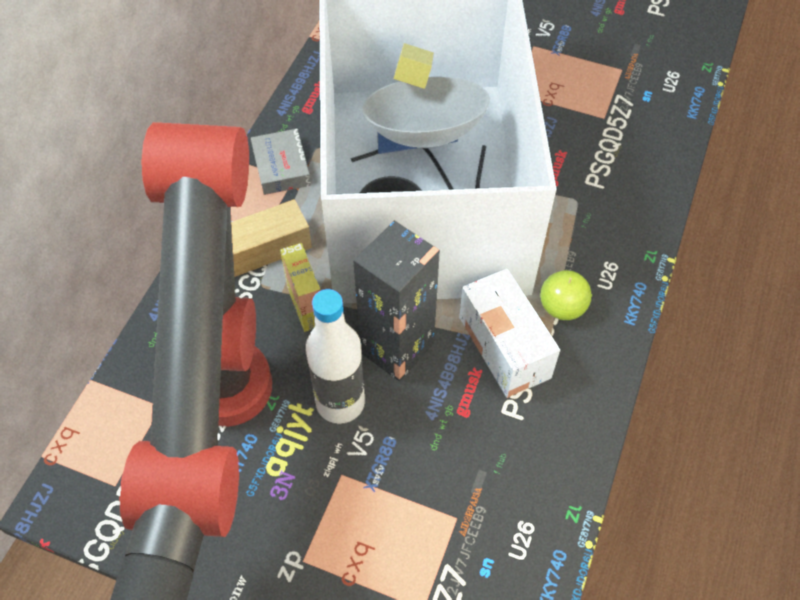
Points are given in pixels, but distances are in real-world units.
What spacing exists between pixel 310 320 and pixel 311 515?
0.807 ft

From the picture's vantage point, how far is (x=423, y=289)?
1010 millimetres

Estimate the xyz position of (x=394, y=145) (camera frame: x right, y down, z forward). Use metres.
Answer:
(-0.008, -0.216, 1.271)

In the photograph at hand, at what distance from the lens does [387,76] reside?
4.472 ft

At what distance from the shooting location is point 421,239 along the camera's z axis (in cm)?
98.8

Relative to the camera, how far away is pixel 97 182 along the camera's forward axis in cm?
154.3

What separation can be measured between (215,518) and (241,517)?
9.76 inches

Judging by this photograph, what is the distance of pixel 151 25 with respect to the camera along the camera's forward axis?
1548 millimetres

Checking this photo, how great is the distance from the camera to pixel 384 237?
3.247ft

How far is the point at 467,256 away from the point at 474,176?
0.736ft

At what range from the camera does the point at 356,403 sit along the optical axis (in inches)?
42.42

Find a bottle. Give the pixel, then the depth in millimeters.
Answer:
(335, 361), 978 millimeters

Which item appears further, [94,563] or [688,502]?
[688,502]

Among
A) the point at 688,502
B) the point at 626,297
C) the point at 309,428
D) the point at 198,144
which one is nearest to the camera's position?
the point at 198,144

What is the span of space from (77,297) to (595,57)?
965 mm

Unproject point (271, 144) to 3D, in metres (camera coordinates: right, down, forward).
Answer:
(-0.183, -0.222, 1.301)

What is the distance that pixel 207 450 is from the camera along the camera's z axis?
2.710 feet

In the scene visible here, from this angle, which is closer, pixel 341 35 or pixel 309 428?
pixel 309 428

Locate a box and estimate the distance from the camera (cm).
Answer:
[300,283], 110.4 cm
